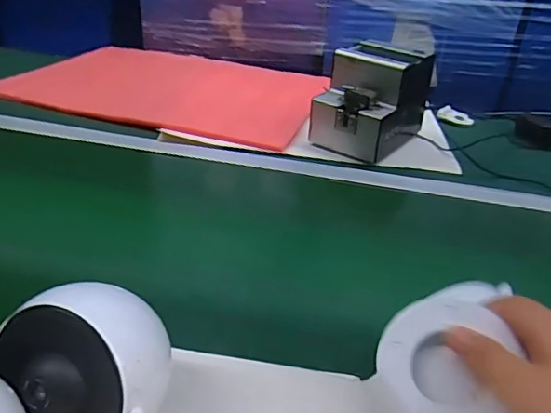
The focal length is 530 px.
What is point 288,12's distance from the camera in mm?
1148

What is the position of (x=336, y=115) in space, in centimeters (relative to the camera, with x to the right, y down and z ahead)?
(9.6, -14.2, 82.0)

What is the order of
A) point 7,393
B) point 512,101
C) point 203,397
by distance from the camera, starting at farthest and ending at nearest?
1. point 512,101
2. point 203,397
3. point 7,393

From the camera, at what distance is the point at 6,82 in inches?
39.17

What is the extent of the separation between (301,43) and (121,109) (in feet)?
1.421

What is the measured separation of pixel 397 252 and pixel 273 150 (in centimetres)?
57.0

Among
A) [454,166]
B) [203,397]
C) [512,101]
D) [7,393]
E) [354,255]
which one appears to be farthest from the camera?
[354,255]

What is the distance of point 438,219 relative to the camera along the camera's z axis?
121.9cm

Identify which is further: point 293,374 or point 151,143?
point 151,143

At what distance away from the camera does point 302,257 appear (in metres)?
1.427

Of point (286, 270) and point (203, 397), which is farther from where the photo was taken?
point (286, 270)

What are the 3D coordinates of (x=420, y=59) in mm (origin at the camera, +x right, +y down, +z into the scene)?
(229, -232, 820)

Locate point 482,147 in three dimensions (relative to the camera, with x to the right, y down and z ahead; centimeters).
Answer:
(36.0, -10.3, 89.4)

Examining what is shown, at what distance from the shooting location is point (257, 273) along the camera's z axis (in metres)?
1.500

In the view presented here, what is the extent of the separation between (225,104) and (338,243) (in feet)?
1.738

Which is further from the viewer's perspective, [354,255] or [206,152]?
[354,255]

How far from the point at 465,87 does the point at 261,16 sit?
480 mm

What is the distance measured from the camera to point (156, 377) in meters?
0.348

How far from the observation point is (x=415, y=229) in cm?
124.5

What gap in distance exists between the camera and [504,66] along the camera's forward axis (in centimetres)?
111.4

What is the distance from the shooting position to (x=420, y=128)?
0.937 m

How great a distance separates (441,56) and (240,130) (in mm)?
507

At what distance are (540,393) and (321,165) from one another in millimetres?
594
